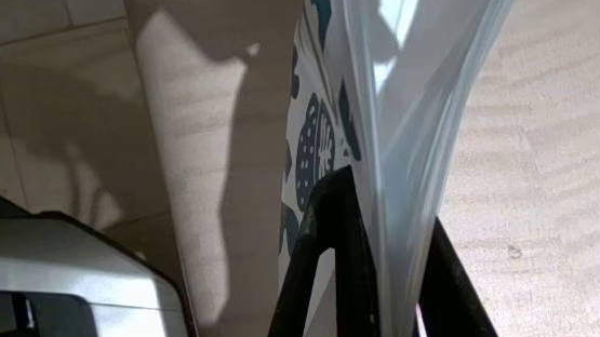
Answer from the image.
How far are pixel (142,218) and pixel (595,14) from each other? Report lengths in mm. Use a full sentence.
Pixel (595,14) lies at a distance from pixel (142,218) of about 836 millimeters.
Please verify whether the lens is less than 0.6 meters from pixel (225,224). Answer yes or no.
yes
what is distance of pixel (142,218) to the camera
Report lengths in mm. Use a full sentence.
Relative to the camera, pixel (142,218) sits at a depth of 1027 millimeters.
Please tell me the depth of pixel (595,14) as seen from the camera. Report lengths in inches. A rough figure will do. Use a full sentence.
Seen from the camera, pixel (595,14) lies at a depth of 11 inches.
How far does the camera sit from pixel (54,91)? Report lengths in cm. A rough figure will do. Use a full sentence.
Seen from the camera, pixel (54,91) lies at a depth of 107 centimeters.
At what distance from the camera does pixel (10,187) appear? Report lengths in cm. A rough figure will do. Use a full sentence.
Looking through the camera, pixel (10,187) is about 101 centimeters away.
